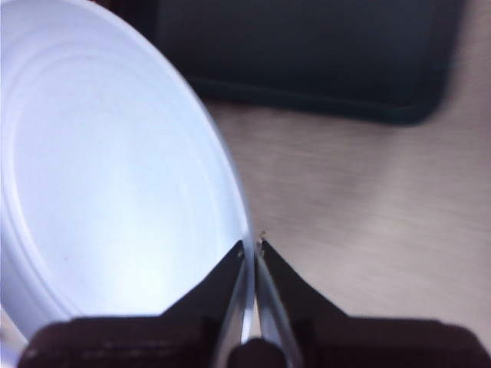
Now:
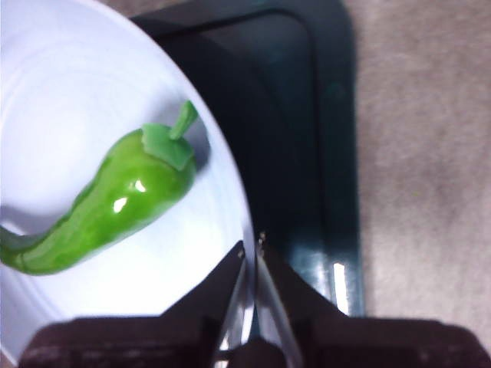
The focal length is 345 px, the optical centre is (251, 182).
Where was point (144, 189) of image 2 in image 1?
out of view
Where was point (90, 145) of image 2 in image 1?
out of view
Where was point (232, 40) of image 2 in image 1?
out of view
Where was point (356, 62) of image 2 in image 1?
out of view
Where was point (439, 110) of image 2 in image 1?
out of view
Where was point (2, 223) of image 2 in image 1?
out of view
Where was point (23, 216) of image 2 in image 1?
out of view
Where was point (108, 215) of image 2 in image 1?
out of view
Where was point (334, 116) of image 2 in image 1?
out of view
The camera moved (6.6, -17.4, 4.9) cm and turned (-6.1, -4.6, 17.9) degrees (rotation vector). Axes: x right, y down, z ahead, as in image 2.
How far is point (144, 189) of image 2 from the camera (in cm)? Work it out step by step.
Same point in image 1: out of view, so can't triangulate
Estimated depth ~ 12.8 cm
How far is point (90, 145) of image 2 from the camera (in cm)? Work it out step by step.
Same point in image 1: out of view, so can't triangulate
Estimated depth ~ 16.2 cm
